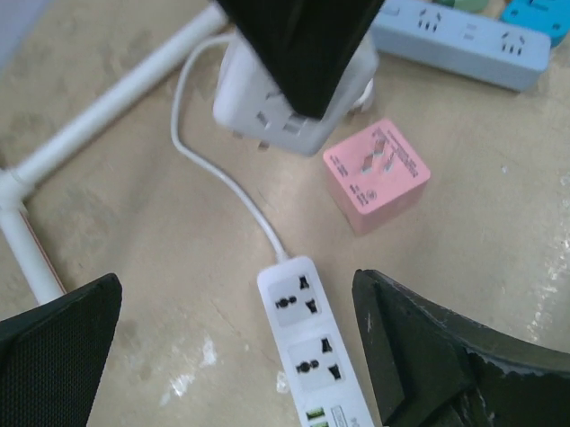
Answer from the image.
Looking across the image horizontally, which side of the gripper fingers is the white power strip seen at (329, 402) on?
Right
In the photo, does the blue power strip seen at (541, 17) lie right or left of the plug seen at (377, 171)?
Right
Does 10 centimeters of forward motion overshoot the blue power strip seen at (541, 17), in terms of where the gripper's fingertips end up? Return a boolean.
False
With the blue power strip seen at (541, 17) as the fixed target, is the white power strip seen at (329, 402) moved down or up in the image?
Up
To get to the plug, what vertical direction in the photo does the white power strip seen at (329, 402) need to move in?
Up
